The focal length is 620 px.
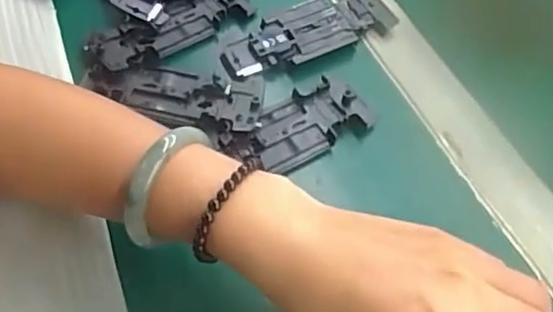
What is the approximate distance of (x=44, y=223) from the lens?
1.215ft

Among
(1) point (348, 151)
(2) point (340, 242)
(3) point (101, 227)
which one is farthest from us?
(1) point (348, 151)

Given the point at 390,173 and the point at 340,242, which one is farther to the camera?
the point at 390,173

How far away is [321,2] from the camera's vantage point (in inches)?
18.08

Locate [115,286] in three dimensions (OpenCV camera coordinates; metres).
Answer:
(-0.095, 0.075, 0.359)

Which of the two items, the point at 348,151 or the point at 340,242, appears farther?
the point at 348,151

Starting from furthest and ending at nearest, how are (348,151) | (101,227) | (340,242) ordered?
(348,151)
(101,227)
(340,242)

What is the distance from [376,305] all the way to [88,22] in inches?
11.72

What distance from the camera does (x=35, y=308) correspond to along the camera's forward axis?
0.34 metres

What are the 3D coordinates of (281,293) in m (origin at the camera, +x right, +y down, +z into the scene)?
(0.001, 0.058, 0.276)

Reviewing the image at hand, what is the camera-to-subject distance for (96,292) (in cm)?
35.6

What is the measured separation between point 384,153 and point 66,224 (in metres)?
0.21

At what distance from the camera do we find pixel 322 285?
0.27m

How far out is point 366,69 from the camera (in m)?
0.45

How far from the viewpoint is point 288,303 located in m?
0.28

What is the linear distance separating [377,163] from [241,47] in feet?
0.40

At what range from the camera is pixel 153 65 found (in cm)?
42.7

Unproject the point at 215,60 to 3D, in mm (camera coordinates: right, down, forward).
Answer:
(-44, -68, 433)

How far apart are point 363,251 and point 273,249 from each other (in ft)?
0.12

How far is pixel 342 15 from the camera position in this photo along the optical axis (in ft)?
1.50

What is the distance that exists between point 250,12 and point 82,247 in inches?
8.31

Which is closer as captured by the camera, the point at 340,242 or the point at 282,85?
the point at 340,242

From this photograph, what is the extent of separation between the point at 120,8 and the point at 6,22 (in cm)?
9.4
